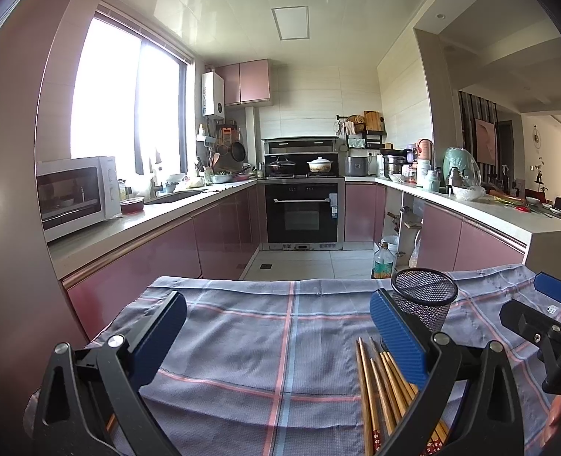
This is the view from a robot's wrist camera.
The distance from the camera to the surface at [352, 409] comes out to 0.17 m.
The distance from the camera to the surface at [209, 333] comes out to 0.30 m.
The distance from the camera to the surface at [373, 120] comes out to 2.48 m.
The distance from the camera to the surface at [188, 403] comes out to 0.18 m.
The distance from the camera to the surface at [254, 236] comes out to 2.38 m.
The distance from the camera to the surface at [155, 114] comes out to 1.61 m.
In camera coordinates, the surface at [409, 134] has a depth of 1.84 m.
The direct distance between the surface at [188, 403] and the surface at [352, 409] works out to 0.18 m.
